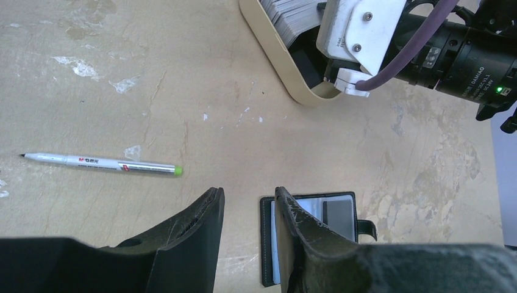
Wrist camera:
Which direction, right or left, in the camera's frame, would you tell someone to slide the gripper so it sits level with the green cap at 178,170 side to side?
left
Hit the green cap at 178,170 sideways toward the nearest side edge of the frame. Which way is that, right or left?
left
